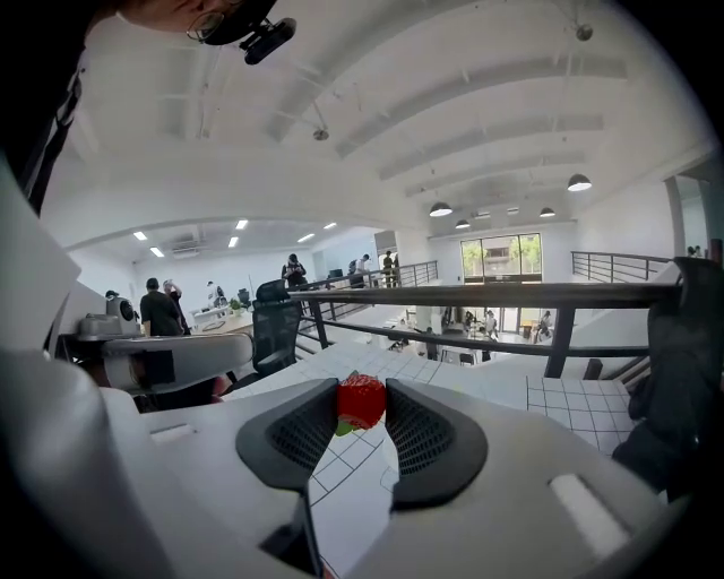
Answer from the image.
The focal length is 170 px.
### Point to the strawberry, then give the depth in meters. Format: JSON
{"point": [360, 402], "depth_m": 0.09}

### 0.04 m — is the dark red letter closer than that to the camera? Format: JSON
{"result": null}

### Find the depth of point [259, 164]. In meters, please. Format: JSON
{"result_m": 2.14}

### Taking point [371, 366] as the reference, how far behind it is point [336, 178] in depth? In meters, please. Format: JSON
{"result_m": 2.60}

